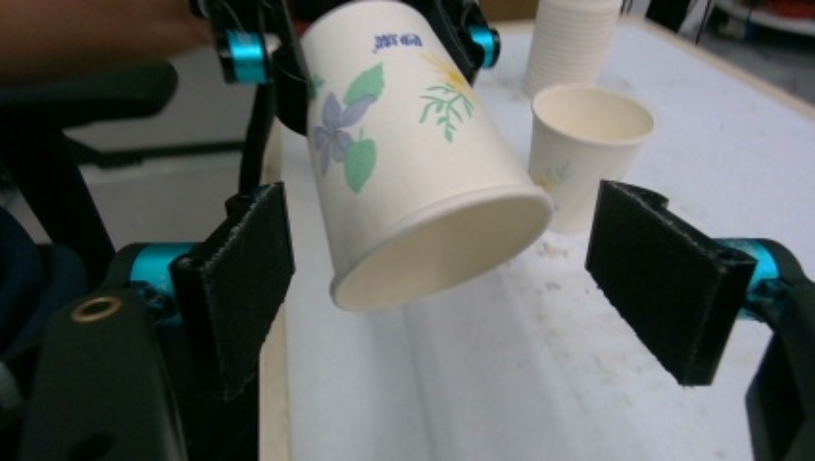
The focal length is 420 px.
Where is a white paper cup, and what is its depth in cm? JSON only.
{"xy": [433, 206], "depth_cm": 9.4}
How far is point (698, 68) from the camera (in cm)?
49.0
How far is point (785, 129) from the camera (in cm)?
39.1
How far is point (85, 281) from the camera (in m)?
0.310
